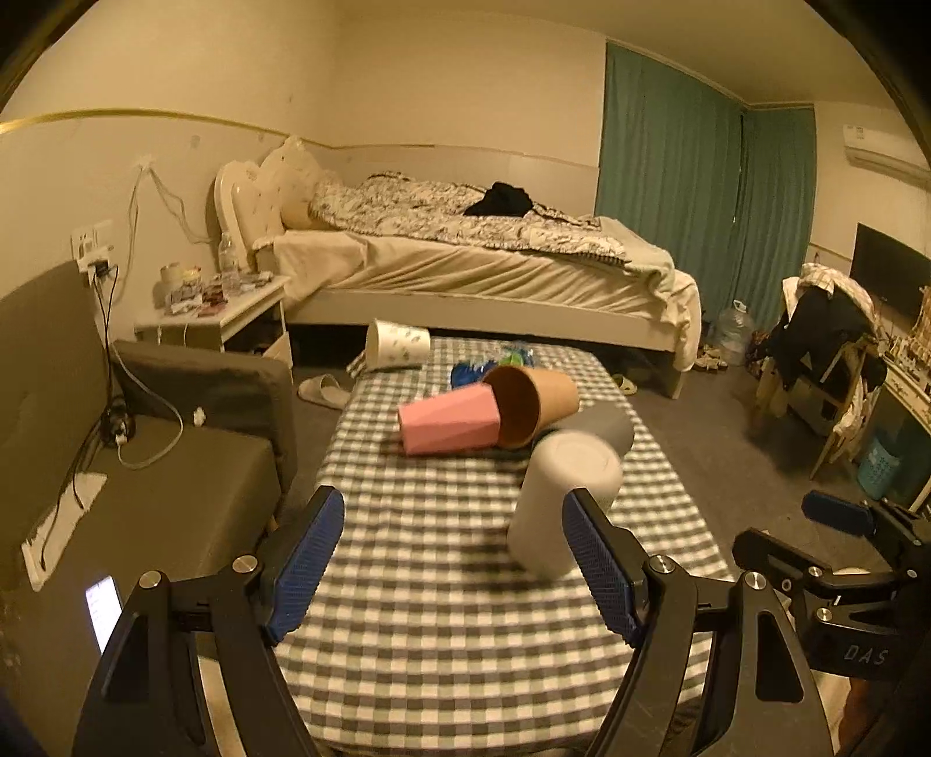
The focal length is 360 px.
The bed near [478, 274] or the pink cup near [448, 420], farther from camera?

bed

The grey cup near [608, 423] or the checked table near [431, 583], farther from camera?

grey cup

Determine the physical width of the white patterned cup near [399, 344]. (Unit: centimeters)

6.0

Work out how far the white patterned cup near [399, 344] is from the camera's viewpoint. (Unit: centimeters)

48.6

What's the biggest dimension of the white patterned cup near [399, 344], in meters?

0.092

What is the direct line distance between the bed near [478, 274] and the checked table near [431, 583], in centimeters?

121.6

